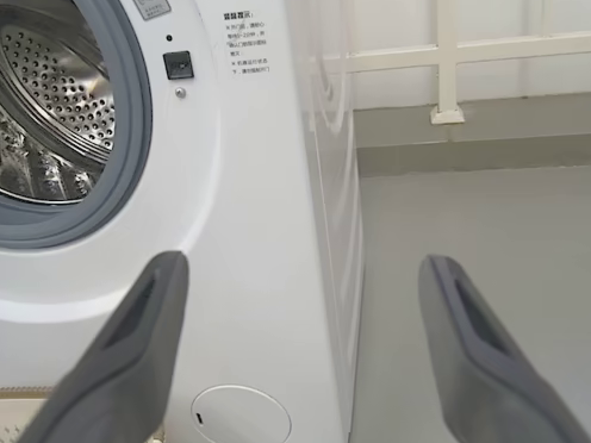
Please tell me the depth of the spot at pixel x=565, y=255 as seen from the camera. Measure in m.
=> The camera is 0.929m from the spot at pixel x=565, y=255.
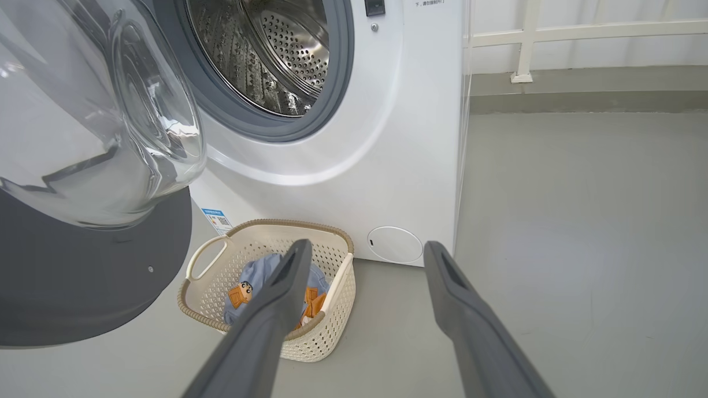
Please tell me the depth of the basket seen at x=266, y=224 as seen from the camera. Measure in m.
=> The camera is 0.591m from the basket seen at x=266, y=224.
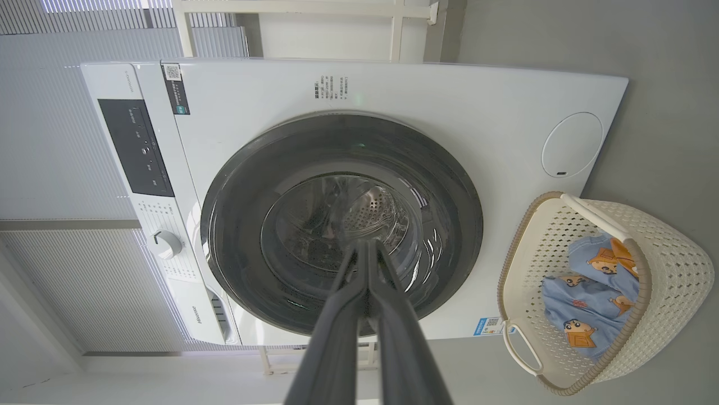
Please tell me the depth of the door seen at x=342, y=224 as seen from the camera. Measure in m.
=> The camera is 0.539m from the door seen at x=342, y=224.
